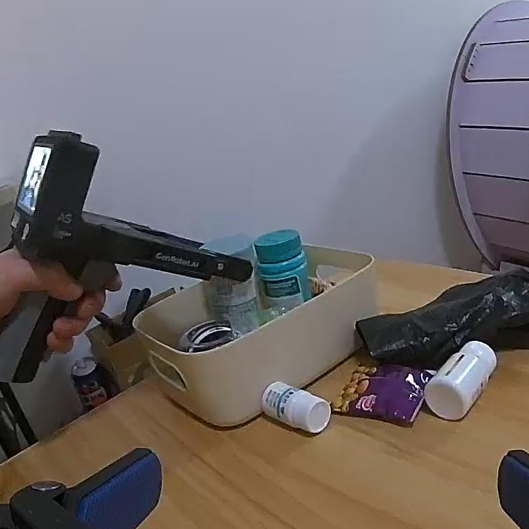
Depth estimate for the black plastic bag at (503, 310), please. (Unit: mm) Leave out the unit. 381
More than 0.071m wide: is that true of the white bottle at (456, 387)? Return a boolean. false
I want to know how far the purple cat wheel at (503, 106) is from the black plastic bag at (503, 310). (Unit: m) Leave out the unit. 0.836
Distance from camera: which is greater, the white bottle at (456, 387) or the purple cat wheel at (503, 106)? purple cat wheel
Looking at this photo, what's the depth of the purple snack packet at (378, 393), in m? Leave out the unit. 0.371
